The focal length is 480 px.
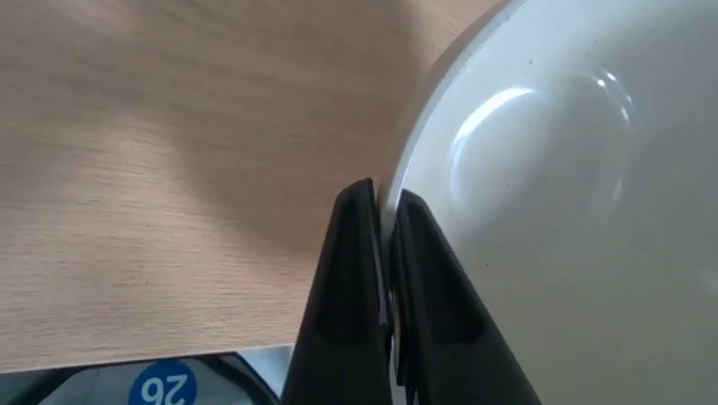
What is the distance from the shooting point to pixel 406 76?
228mm

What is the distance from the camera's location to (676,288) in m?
0.192

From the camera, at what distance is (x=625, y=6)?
0.507 ft

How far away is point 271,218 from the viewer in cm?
17.3

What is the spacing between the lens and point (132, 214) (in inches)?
5.33

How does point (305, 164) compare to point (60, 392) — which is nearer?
point (305, 164)

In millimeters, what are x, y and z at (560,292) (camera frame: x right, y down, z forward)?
(86, 38, 200)

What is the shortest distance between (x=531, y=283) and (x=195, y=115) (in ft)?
0.487

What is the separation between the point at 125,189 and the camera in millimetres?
134

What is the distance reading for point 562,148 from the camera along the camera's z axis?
0.624 ft

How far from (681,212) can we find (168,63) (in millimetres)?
201

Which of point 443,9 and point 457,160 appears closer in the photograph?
point 457,160

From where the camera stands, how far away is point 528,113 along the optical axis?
18.1cm

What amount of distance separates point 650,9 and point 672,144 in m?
0.058

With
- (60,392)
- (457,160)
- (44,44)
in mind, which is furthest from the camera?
(60,392)

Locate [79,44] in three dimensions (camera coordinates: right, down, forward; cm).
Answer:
(-7.8, -4.4, 13.0)

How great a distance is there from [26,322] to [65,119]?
0.179ft

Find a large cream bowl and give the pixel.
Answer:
[608, 205]
